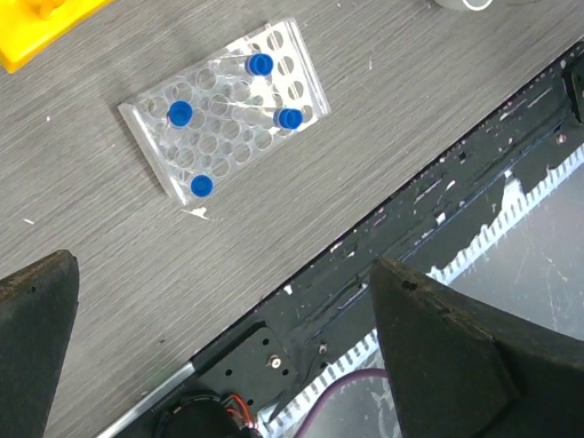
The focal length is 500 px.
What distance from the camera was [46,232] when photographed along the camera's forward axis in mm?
318

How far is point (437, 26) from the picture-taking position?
450 millimetres

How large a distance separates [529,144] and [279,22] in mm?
339

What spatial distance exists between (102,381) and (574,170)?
0.55 meters

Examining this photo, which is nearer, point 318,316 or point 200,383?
point 200,383

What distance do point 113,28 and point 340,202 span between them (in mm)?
234

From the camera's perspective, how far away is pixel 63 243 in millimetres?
326

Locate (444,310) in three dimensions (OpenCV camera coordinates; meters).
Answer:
(0.030, 0.018, 0.103)

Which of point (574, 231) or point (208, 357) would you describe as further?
point (574, 231)

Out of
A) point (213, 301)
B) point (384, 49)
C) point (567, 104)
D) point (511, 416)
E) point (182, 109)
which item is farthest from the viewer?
point (567, 104)

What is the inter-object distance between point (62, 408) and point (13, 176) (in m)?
0.18

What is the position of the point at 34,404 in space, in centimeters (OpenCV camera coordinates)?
(-6.0, 4.4, 11.1)

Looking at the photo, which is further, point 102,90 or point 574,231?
point 574,231

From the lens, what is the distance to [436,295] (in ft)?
0.36

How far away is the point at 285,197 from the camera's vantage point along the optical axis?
0.41 metres

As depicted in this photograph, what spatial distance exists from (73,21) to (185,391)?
0.951ft

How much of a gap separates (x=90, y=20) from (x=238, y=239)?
0.19 metres

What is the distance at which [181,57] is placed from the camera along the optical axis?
1.107ft

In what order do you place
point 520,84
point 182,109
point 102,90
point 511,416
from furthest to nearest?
point 520,84, point 102,90, point 182,109, point 511,416

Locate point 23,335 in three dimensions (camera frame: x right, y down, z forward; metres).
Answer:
(-0.060, 0.026, 0.104)

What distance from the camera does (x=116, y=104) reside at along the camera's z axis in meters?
0.32

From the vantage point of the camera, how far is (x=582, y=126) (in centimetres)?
58.8

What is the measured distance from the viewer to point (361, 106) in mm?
429
